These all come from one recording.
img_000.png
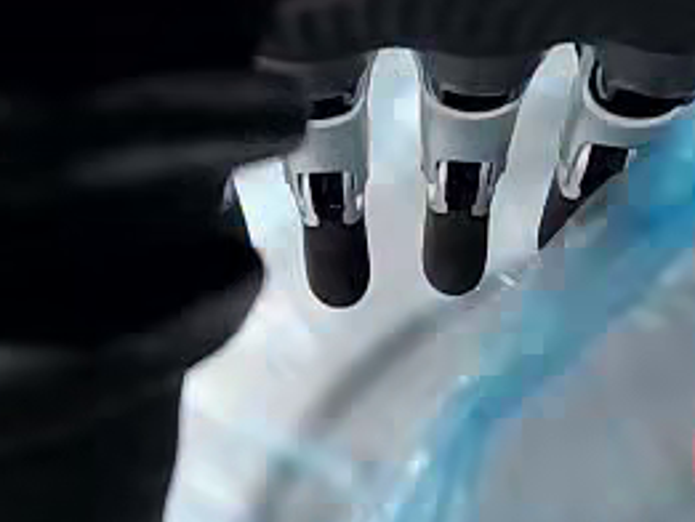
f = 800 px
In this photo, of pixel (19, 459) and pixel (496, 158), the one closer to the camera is pixel (19, 459).
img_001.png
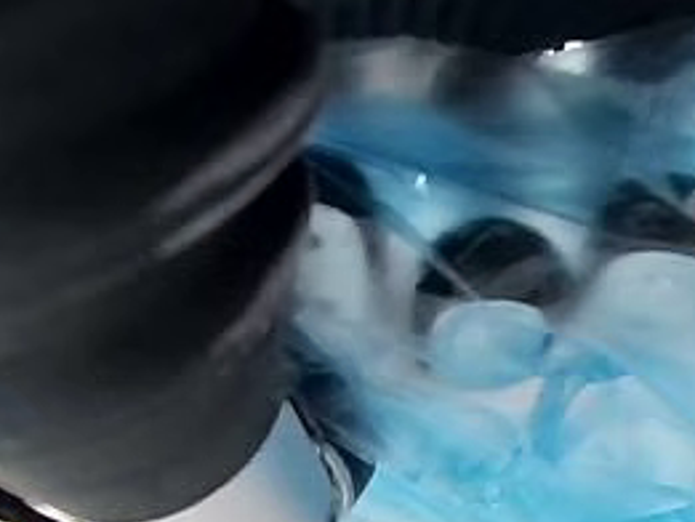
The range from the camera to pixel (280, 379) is 10.1 centimetres.
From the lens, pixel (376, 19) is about 8.9 centimetres away.
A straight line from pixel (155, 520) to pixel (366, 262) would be 4.2 centimetres long.
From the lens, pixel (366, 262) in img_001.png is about 10.5 centimetres away.
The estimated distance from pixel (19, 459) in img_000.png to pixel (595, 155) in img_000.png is 11.8 centimetres.
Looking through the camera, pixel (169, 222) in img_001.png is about 6.8 centimetres away.
